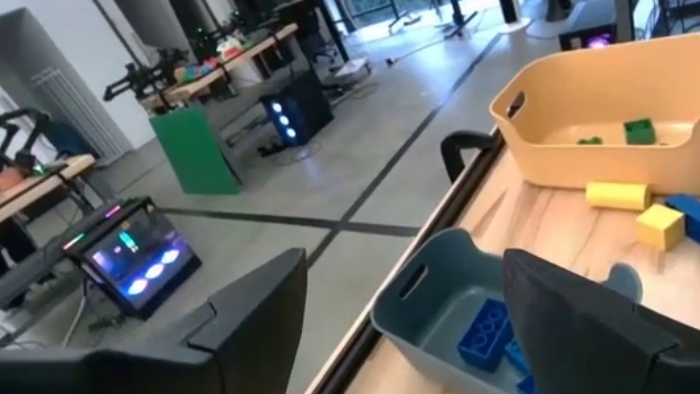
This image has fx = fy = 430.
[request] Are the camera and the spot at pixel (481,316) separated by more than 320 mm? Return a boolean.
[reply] True
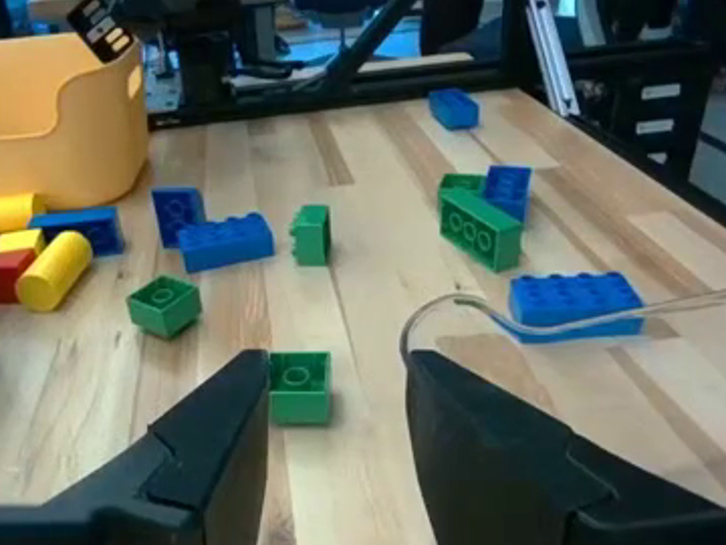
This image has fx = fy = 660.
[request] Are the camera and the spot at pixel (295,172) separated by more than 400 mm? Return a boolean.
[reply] True
